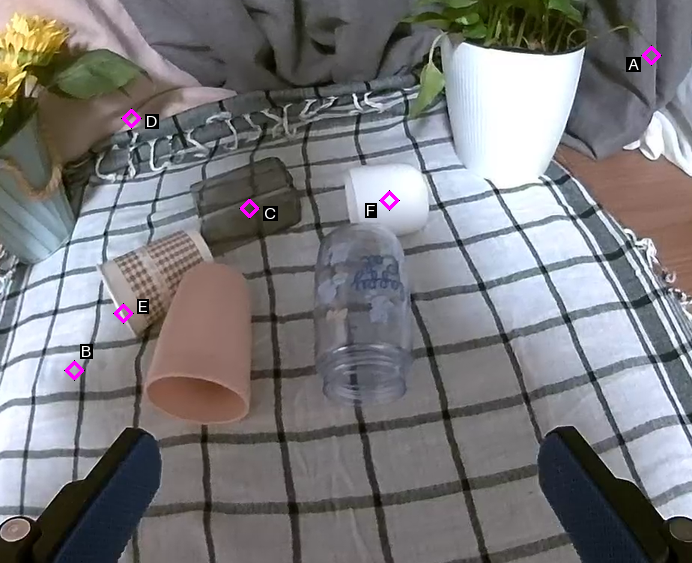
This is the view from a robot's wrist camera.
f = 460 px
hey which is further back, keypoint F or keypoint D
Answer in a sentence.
Of the two, keypoint F and keypoint D, the farther is keypoint D.
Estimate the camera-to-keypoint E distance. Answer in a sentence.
The z-distance from the camera to keypoint E is 33.7 cm.
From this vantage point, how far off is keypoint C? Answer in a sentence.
In camera coordinates, keypoint C has a depth of 40.9 cm.
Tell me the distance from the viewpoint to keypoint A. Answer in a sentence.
Relative to the camera, keypoint A sits at a depth of 35.5 cm.
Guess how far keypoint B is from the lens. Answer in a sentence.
Keypoint B lies at roughly 36.1 cm from the camera.
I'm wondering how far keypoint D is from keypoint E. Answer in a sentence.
Keypoint D lies at a distance from keypoint E of about 33.2 cm.
